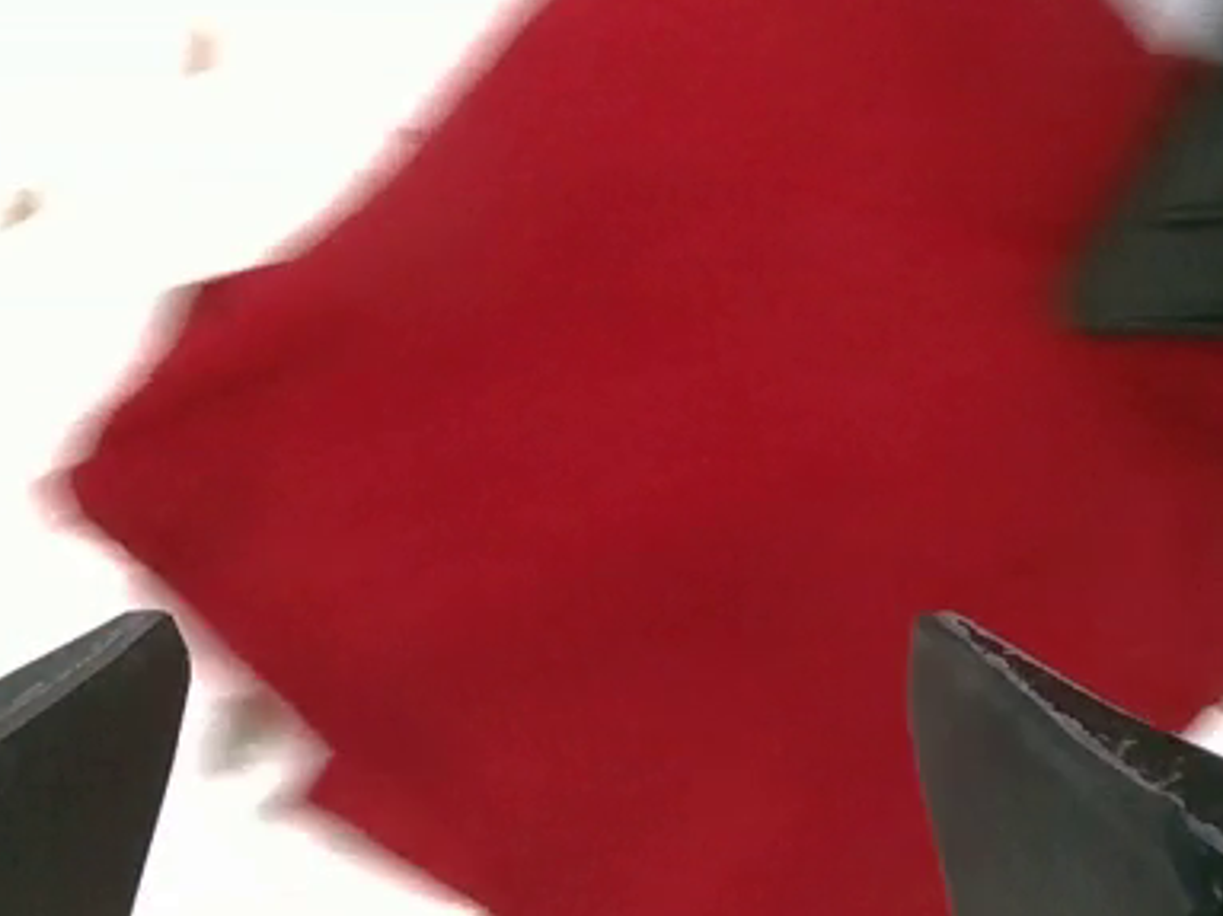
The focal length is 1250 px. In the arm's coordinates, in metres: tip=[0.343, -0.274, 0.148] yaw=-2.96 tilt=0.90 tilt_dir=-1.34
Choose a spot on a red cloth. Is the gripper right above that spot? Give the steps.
Red cloth: pixel (576, 480)
Spot straight below the gripper: (604, 575)
Error right in the image ≈ -0.005 m
Error up in the image ≈ 0.020 m
Image right, in the arm's axes = (cos(yaw), sin(yaw)) = (cos(-2.96), sin(-2.96)) = (-0.984, -0.181)
Image up, in the arm's axes = (-sin(yaw), cos(yaw)) = (0.181, -0.984)
Move = error right × image right + error up × image up = -0.005 × (-0.984, -0.181) + 0.020 × (0.181, -0.984) = (0.009, -0.019) m
Target = tip + move = (0.343, -0.274) + (0.009, -0.019) = (0.352, -0.293) m
Length of the move = √(0.009² + (-0.019)²) = 0.021 m
Lined up (within 0.02 m)? 0.021 ≥ 0.02, so no
